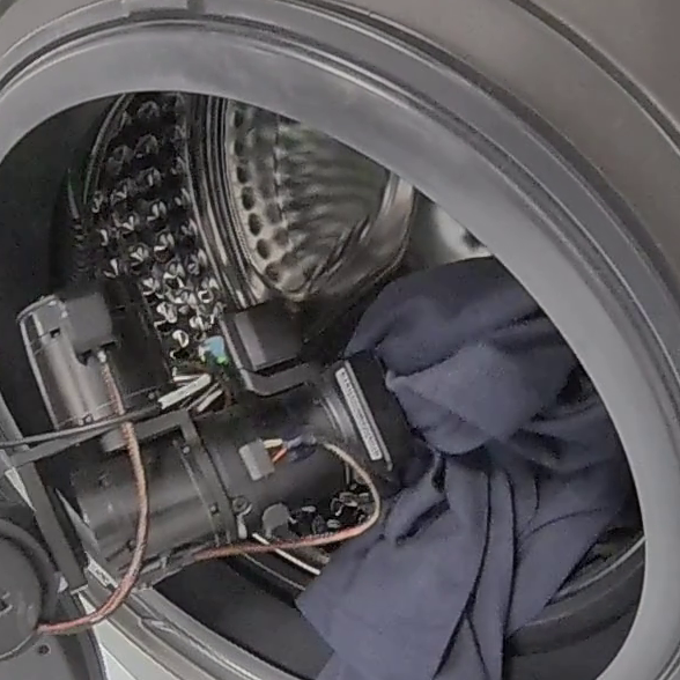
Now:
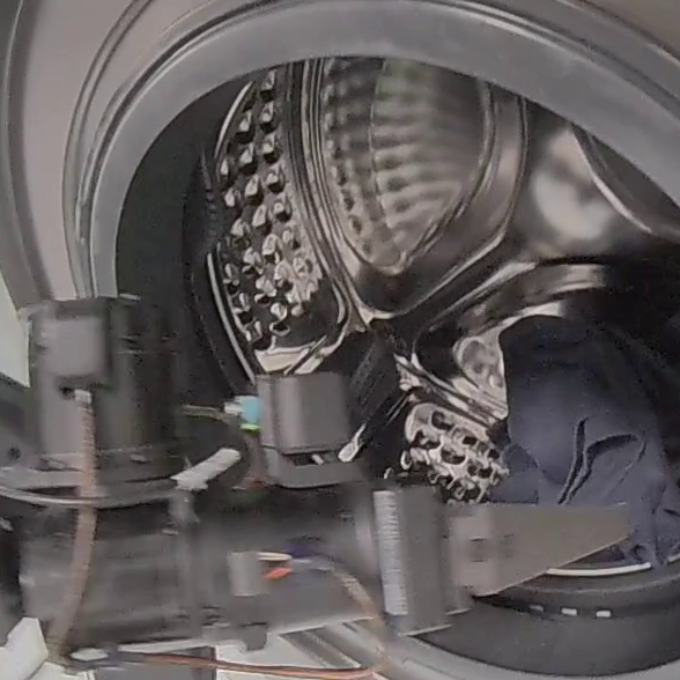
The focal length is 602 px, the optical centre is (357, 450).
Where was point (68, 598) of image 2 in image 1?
moved
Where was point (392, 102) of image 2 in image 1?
[293, 128]
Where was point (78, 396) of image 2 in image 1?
moved
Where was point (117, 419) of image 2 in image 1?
moved
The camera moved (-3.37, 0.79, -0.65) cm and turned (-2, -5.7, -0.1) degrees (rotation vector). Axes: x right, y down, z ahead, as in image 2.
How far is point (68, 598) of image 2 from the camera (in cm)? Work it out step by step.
Same point in image 1: it moved, so can't triangulate
Depth by eye ≈ 17.9 cm
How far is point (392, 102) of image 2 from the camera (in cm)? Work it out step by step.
Same point in image 1: (293, 128)
Lens distortion: too large to triangulate
Depth by eye ≈ 42.3 cm
